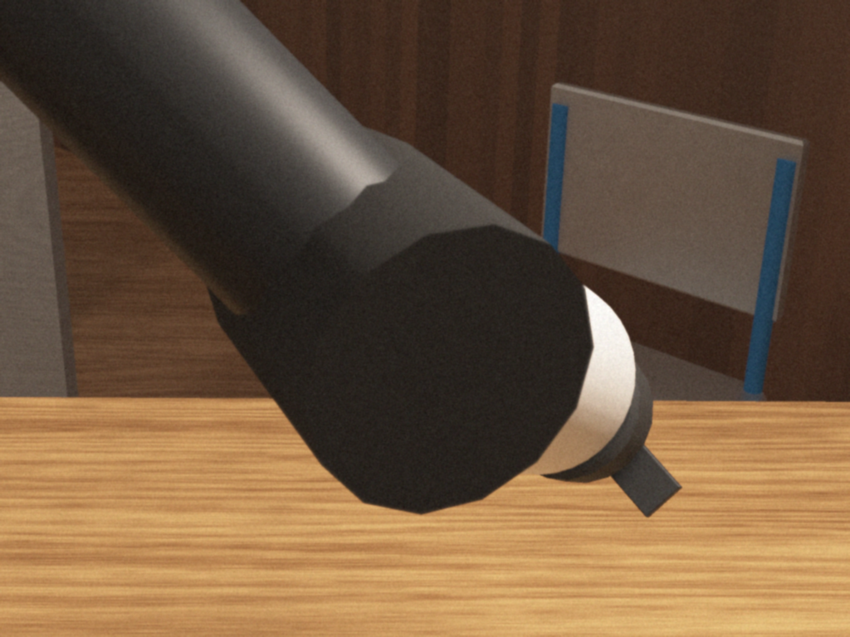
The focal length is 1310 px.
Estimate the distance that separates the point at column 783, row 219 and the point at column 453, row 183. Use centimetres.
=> 158
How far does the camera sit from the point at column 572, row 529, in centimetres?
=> 85
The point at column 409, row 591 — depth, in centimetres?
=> 78
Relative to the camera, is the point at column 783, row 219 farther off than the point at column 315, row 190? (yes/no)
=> yes
